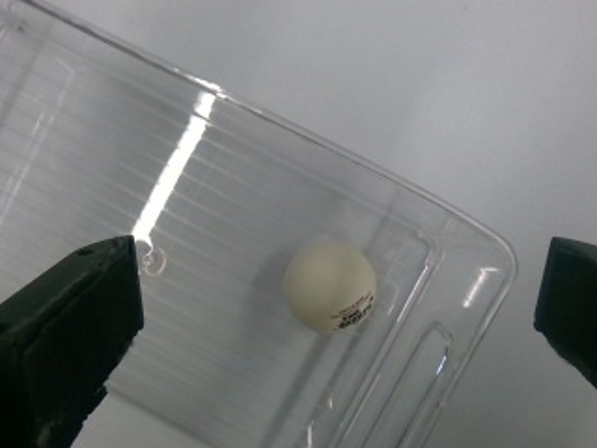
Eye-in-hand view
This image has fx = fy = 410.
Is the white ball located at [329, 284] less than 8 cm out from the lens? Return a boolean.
False
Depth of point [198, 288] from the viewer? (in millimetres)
212 mm
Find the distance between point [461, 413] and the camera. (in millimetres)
210 mm
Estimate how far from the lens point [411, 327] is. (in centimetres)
20.9 cm
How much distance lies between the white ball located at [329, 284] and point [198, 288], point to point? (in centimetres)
6.9 cm
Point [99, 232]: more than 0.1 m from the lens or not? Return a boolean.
True
